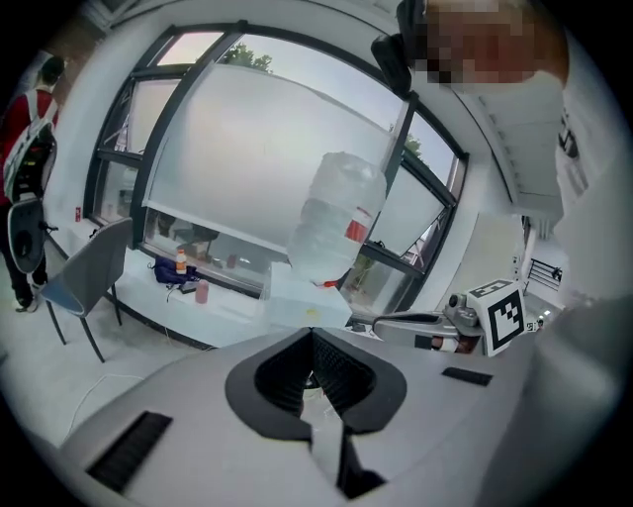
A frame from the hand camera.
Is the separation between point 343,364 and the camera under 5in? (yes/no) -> Yes
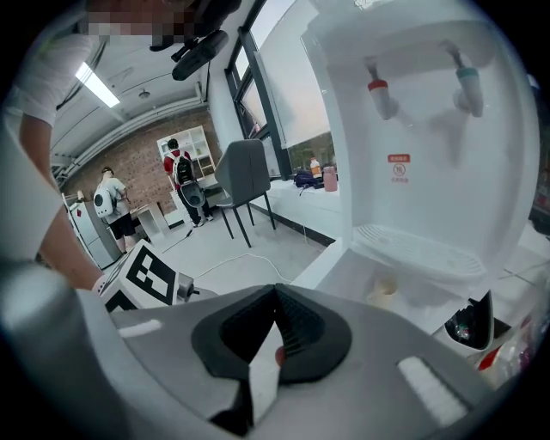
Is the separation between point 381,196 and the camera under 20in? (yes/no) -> Yes
